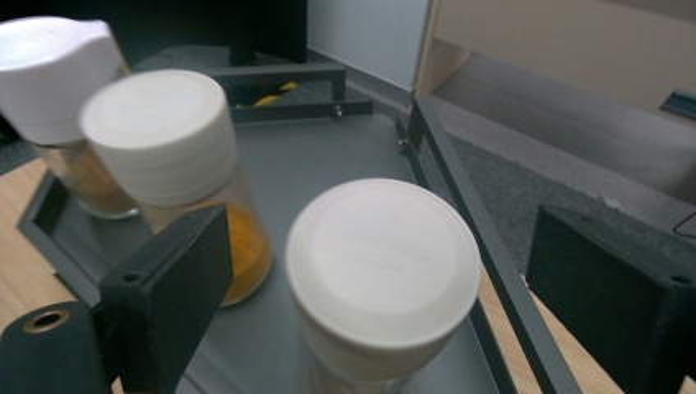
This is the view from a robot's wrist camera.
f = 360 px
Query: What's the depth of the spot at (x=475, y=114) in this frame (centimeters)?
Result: Roughly 189.0 centimeters.
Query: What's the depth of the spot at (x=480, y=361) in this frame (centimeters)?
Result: Roughly 22.9 centimeters.
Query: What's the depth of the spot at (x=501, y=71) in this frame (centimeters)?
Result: Roughly 219.5 centimeters.
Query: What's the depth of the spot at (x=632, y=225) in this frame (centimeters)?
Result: Roughly 140.6 centimeters.
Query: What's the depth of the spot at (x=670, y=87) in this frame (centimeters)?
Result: Roughly 119.3 centimeters.
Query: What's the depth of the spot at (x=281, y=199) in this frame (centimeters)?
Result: Roughly 31.6 centimeters.
